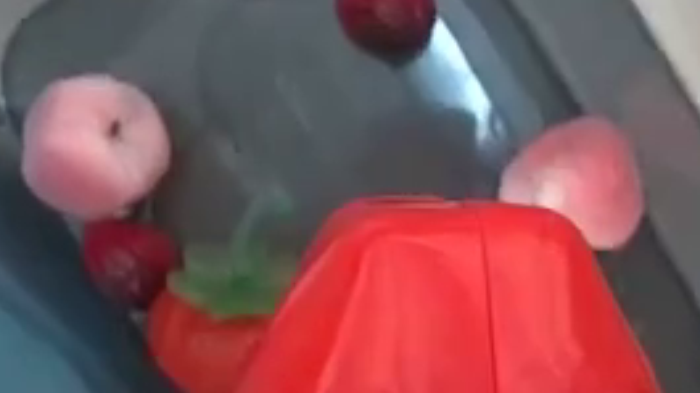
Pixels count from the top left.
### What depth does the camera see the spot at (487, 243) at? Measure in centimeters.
Roughly 9.5 centimeters.

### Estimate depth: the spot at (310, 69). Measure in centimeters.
Maybe 21.3 centimeters.

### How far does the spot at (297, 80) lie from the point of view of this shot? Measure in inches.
Approximately 8.4 inches.

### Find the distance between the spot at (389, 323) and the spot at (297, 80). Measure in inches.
Around 5.1 inches.

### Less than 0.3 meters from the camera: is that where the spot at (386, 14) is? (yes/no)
Yes

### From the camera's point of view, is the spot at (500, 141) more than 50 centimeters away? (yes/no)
No

